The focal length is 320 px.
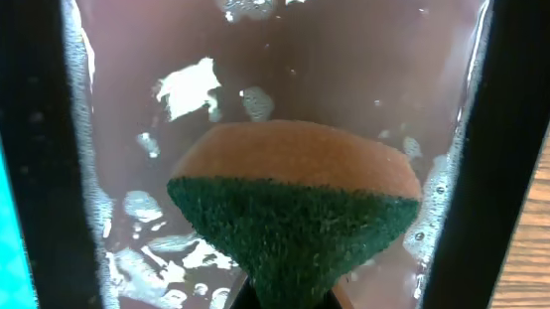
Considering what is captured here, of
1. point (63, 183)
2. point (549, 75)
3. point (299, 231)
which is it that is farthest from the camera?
point (63, 183)

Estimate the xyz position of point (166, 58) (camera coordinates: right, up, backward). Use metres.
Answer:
(-0.044, 0.039, -0.133)

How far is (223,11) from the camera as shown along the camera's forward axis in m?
0.128

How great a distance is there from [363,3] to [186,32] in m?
0.073

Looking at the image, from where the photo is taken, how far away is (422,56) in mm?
139

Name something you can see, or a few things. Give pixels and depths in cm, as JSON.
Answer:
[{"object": "green-and-orange sponge", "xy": [298, 209], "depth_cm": 6.2}]

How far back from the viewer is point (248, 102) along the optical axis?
5.57 inches

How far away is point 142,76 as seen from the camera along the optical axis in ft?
0.442

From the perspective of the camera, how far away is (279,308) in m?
0.066

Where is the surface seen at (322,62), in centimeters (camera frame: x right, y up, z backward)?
(2.0, 3.9, -13.7)

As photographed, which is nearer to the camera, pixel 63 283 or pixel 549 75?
pixel 549 75

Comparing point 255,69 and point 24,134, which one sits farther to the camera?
point 255,69

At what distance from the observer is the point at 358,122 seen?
147 millimetres

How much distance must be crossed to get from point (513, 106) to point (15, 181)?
186 mm

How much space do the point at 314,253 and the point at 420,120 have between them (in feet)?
0.359

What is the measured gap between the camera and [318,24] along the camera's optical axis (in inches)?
5.20

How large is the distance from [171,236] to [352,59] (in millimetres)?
120

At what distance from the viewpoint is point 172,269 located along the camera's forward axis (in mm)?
167
